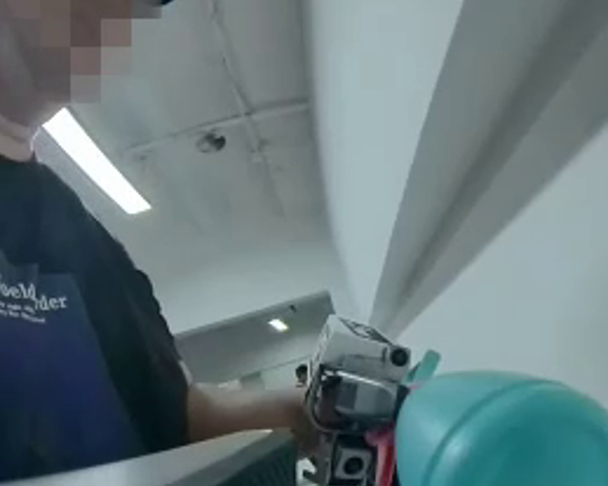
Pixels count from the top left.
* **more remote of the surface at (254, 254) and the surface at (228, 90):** surface at (254, 254)
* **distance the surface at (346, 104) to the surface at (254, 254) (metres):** 2.92
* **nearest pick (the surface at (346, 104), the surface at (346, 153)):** surface at (346, 104)
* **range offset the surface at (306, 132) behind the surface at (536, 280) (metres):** 2.37
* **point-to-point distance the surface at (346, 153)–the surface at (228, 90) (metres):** 1.64
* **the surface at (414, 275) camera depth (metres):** 1.42
